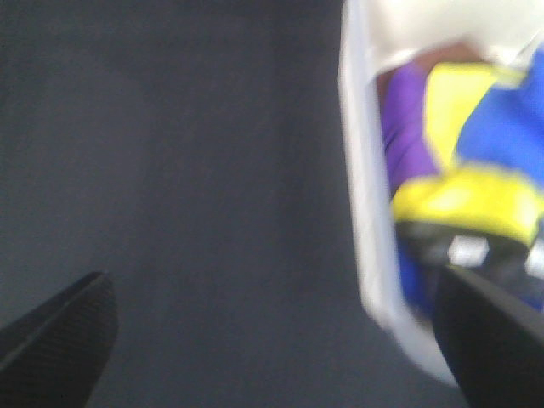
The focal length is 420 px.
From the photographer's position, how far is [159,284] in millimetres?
466

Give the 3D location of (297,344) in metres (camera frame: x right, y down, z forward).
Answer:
(0.027, 0.161, 0.442)

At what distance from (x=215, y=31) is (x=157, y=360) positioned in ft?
1.258

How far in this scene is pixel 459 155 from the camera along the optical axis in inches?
17.72

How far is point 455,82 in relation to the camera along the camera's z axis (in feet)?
1.569

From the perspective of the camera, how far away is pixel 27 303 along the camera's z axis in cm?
47.3

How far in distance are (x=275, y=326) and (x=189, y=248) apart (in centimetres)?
12.6

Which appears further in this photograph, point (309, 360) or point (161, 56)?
point (161, 56)

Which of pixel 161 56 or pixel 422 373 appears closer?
pixel 422 373

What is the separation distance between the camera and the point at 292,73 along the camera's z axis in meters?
0.504

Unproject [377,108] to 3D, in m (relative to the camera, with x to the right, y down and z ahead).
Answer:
(0.124, -0.095, 0.499)

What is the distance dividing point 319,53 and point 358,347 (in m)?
0.331

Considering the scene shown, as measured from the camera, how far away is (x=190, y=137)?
497 millimetres

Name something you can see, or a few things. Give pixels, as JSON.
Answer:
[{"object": "white basket", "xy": [366, 213]}]

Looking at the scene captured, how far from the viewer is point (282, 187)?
1.564 feet

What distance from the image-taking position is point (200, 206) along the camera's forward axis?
0.479 meters

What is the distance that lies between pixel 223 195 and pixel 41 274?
0.725 ft
